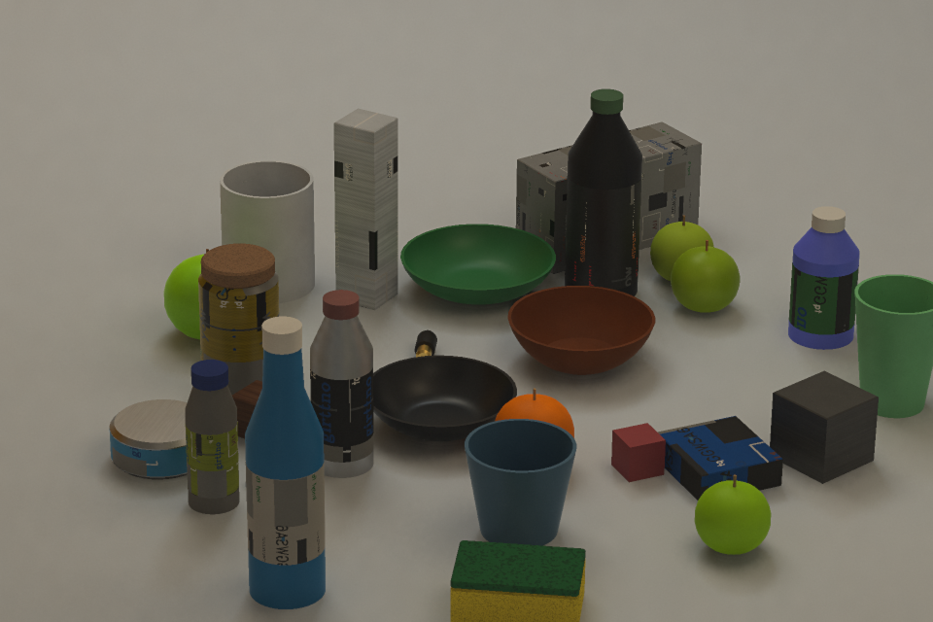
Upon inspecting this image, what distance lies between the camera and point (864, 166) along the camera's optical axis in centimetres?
313.1

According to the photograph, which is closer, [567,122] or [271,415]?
[271,415]

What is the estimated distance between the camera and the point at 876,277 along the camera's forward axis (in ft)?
8.681

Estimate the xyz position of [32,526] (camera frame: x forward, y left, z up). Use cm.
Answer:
(246.0, 35.2, -17.5)

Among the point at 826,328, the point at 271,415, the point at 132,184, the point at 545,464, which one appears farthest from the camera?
the point at 132,184

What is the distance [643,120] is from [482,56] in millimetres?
251

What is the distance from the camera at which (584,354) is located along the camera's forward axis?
2.658 metres

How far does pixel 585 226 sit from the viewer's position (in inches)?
110.40

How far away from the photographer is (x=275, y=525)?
7.598 ft

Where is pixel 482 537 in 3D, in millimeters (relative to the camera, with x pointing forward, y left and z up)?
(2449, -13, -183)

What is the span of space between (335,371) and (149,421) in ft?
0.572

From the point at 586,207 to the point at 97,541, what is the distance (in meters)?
0.610

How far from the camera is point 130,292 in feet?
9.354

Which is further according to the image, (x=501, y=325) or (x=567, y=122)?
(x=567, y=122)

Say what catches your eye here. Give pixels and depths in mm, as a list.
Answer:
- sponge [517,583]: 2311 mm
- bottle [824,283]: 2726 mm

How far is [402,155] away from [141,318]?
449 mm

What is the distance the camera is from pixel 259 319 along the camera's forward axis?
2.627 m

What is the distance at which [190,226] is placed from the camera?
2.984m
